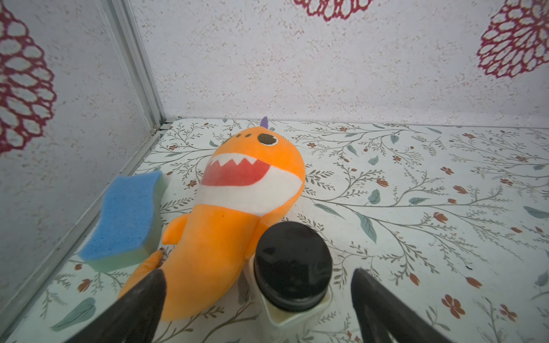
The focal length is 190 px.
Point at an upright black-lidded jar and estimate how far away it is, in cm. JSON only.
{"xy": [292, 264], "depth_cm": 10.5}
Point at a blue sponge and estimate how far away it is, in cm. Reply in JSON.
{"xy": [124, 216], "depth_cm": 21.7}
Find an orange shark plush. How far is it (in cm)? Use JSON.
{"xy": [234, 213], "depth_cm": 16.5}
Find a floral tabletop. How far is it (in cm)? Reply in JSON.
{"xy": [415, 208], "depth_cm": 24.3}
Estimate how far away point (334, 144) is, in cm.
34.5
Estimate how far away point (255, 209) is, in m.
0.167
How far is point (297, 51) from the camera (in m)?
0.378
